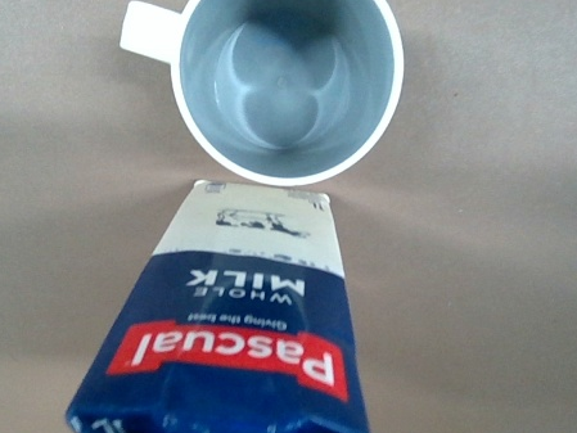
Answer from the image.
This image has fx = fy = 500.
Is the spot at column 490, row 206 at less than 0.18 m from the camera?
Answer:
no
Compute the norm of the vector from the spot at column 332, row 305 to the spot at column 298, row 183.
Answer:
0.056 m
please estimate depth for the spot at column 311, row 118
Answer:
0.273 m
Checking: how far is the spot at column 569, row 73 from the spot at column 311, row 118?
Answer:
0.136 m
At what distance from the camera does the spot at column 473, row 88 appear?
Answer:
0.272 m
